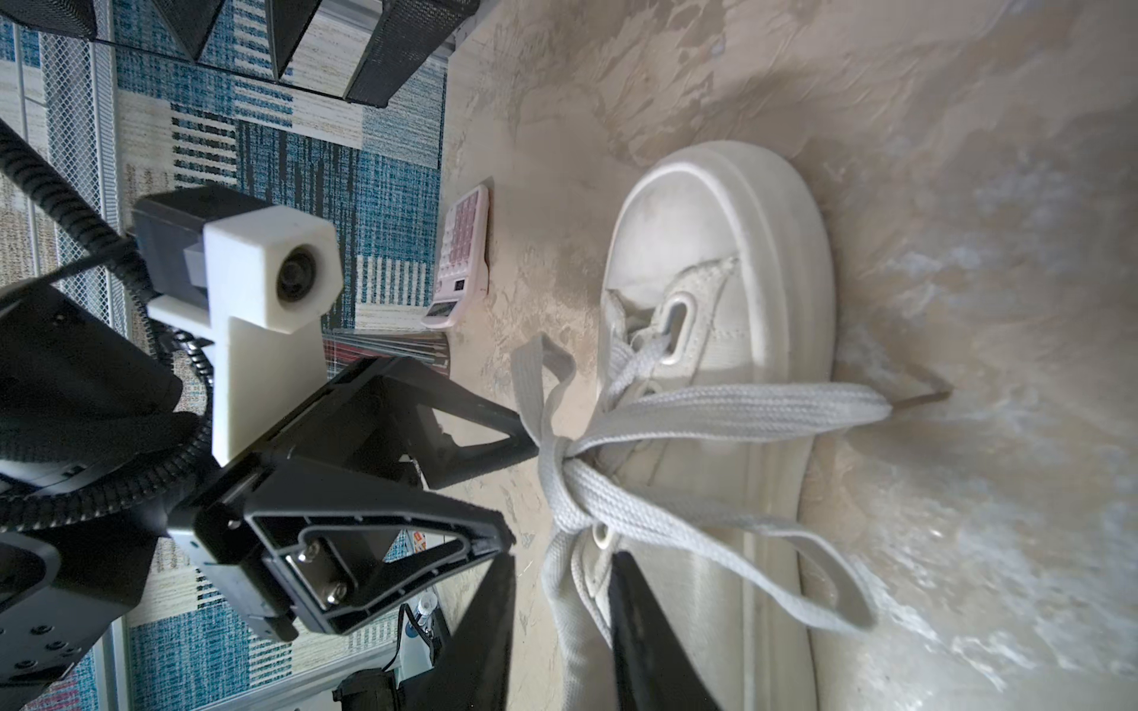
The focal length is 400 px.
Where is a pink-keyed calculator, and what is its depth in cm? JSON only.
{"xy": [460, 275], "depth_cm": 42.6}
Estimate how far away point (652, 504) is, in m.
0.126
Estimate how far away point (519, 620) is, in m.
0.367
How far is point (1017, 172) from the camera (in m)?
0.109
